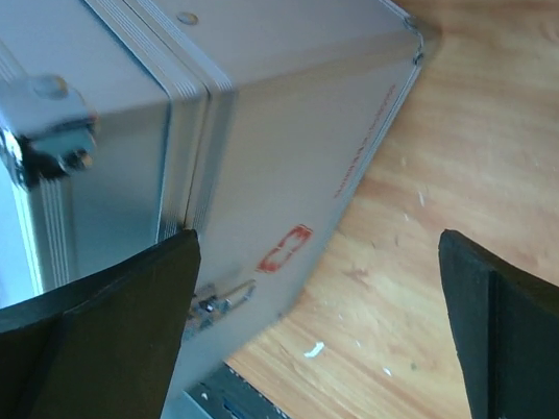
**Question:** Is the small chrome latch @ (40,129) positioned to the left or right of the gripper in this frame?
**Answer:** left

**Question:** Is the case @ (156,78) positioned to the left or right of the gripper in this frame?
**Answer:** left

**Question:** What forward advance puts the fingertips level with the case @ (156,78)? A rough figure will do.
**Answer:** 1 cm

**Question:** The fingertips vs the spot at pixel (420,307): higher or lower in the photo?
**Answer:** higher

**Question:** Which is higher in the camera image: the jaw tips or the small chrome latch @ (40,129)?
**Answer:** the small chrome latch @ (40,129)

